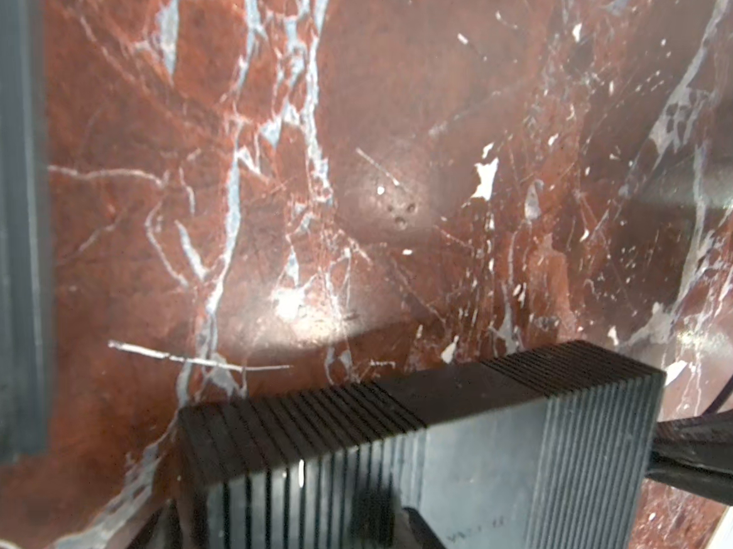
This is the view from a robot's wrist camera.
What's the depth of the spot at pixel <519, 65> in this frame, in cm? 13.4 cm
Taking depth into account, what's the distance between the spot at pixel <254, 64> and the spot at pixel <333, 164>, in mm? 27 mm
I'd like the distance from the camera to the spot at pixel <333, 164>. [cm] 10.4 cm
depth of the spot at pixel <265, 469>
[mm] 78 mm
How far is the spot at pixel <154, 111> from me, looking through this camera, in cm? 7.8 cm
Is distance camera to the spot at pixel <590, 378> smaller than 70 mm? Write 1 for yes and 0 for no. 0
